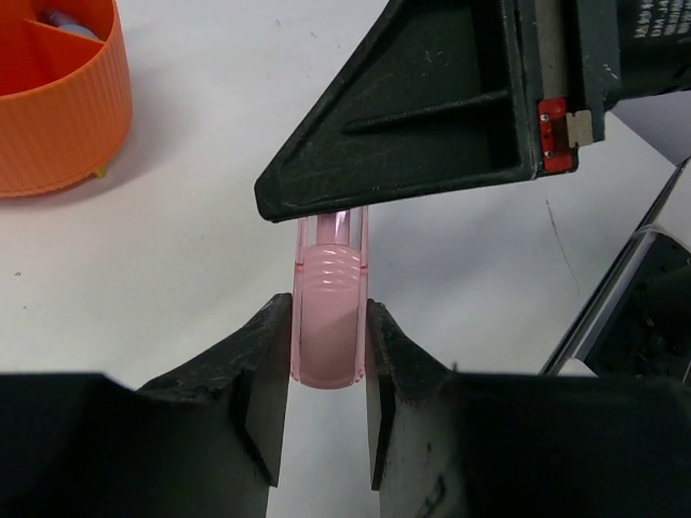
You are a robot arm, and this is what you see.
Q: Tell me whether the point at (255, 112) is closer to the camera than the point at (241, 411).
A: nope
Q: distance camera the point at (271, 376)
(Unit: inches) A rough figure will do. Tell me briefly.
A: Looks like 4 inches.
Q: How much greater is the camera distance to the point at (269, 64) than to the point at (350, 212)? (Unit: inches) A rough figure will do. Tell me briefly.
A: Just about 10 inches.
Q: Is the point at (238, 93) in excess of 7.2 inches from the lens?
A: yep
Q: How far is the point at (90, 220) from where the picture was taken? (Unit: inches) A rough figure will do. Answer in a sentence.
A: The point at (90, 220) sits about 11 inches away.
